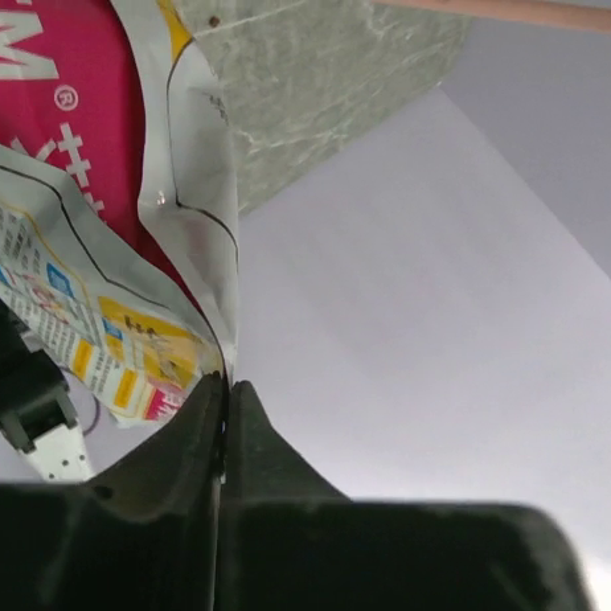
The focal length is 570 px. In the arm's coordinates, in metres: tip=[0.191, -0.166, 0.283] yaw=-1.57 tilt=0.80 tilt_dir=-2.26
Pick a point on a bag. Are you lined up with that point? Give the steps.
Bag: pixel (42, 113)
Going straight down, the gripper lands at: (102, 221)
Error right in the image ≈ 0.005 m, after correcting for the viewing angle (in raw pixels, the point is left of the landing spot)
Error up in the image ≈ 0.012 m
Image right, in the arm's axes = (cos(yaw), sin(yaw)) = (cos(-1.57), sin(-1.57)) = (0.001, -1.000)
Image up, in the arm's axes = (-sin(yaw), cos(yaw)) = (1.000, 0.001)
Move = error right * image right + error up * image up = 0.005 * (0.001, -1.000) + 0.012 * (1.000, 0.001) = (0.012, -0.005) m
Target = tip + move = (0.191, -0.166) + (0.012, -0.005) = (0.203, -0.171) m
Length of the move = sqrt(0.012^2 + (-0.005)^2) = 0.013 m
Lined up (within 0.02 m)? 0.013 < 0.02, so yes
